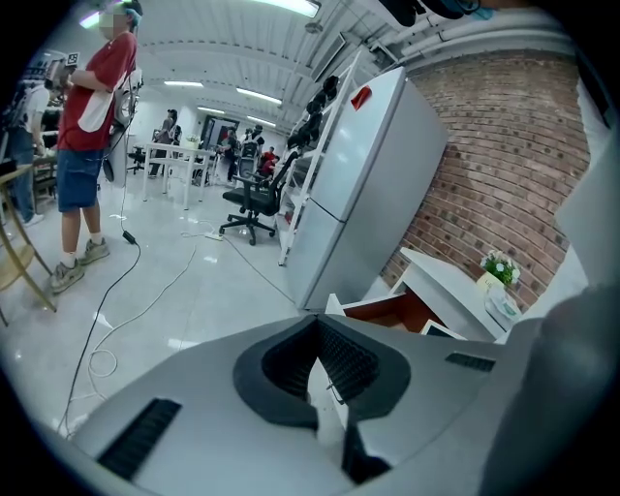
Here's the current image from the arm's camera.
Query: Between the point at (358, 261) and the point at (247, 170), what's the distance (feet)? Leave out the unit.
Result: 8.9
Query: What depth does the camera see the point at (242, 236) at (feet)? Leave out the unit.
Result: 4.8
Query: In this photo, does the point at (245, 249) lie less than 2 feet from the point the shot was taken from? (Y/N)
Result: N
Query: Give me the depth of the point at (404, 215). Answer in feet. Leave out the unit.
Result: 2.6
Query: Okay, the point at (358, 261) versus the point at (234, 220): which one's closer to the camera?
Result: point at (358, 261)
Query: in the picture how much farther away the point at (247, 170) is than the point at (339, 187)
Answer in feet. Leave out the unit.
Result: 5.9
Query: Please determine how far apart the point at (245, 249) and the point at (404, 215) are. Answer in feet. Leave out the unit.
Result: 4.3
